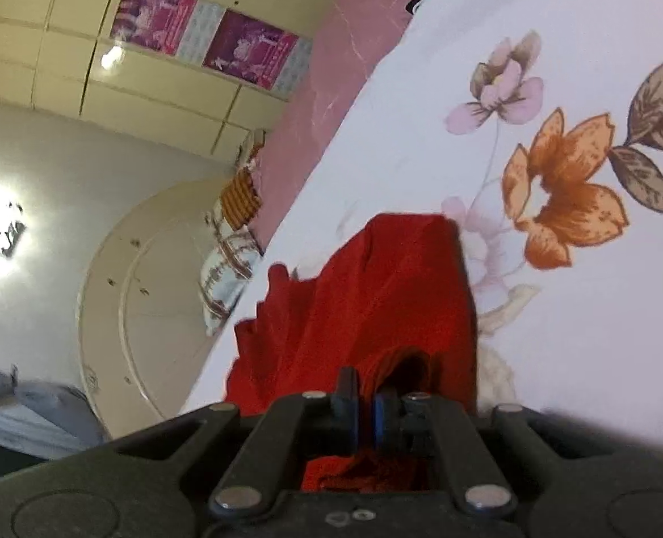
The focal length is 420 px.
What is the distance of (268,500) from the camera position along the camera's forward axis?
5.6cm

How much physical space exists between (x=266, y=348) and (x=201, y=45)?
2314 mm

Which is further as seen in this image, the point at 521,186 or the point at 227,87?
the point at 227,87

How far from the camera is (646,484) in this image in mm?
47

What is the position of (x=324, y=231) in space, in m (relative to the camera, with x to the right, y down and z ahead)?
(-0.005, -0.026, 0.291)

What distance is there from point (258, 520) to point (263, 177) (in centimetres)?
196.3

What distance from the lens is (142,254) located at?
5.915ft

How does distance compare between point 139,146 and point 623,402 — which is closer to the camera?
point 623,402

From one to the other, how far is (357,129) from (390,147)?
0.060 meters

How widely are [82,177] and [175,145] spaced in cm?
71.1

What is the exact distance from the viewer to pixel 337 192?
0.950 ft

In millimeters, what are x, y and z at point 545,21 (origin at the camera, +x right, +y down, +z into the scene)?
(87, -106, 137)

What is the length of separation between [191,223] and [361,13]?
1.340m

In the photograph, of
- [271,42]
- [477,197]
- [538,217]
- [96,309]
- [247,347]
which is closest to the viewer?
[538,217]

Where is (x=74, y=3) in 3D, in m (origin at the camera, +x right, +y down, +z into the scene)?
(-1.460, -1.456, 1.640)

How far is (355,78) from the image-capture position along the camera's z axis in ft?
3.336

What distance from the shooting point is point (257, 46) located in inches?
82.71

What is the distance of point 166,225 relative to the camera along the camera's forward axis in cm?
198.3

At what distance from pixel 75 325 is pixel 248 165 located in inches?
46.64

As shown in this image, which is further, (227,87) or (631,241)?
(227,87)

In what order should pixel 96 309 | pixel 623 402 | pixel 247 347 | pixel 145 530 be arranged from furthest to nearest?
pixel 96 309 > pixel 247 347 > pixel 623 402 > pixel 145 530

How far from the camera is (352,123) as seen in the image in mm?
300

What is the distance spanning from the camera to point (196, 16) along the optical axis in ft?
6.266
